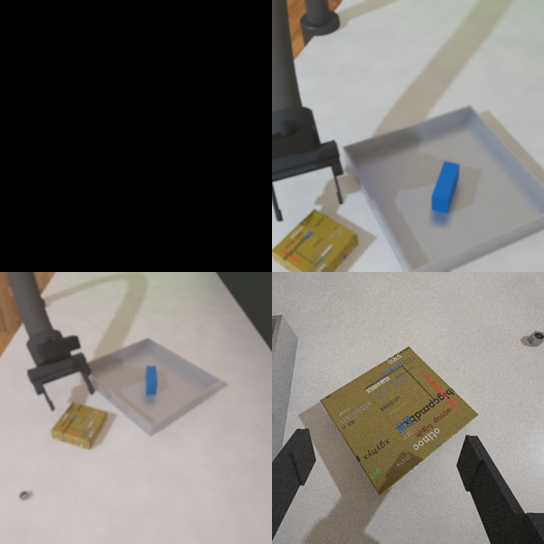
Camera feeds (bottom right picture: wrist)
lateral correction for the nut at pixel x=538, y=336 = Right
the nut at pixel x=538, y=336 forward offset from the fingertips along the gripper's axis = 12.0 cm
